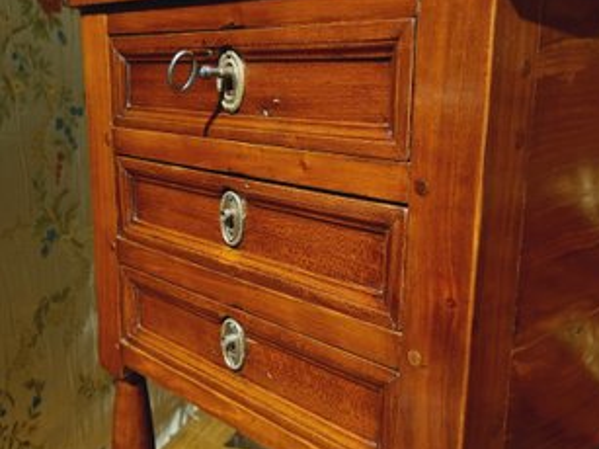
**Question:** Please determine how far apart the bottom drawer at (266, 367) and the brass keyhole escutcheon at (233, 217) are. Answer in centimeters. Reply in plain English.
**Answer:** It's about 12.7 centimetres.

**Question:** Report the depth value at point (545, 47). Answer in centimeters. Reply in plain English.
**Answer:** Close to 68.5 centimetres.

**Question:** How far back from the lens is the middle drawer at (272, 235), in centimeters? Reply in plain English.
**Answer:** I'd say 82.1 centimetres.

**Question:** what is distance of the bottom drawer at (266, 367) to the camera
Answer in centimeters. Reply in plain English.
**Answer:** 85.1 centimetres from the camera.

